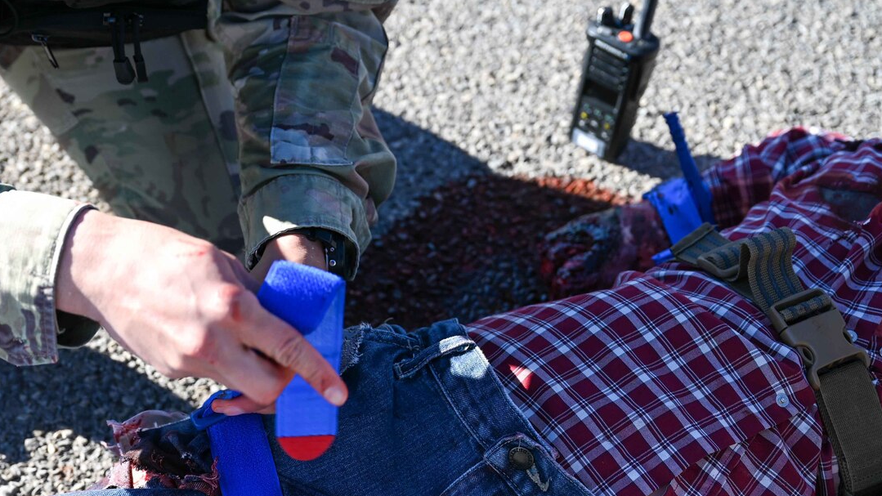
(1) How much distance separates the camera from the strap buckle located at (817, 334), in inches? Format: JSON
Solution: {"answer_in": 33.4}
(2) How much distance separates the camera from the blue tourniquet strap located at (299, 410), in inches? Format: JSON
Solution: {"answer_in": 29.6}
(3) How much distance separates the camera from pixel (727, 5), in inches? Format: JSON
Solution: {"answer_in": 52.0}
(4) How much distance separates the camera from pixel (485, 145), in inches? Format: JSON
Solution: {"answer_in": 48.1}
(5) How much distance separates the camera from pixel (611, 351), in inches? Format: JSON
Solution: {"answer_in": 33.3}
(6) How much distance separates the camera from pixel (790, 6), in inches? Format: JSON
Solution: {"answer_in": 51.9}
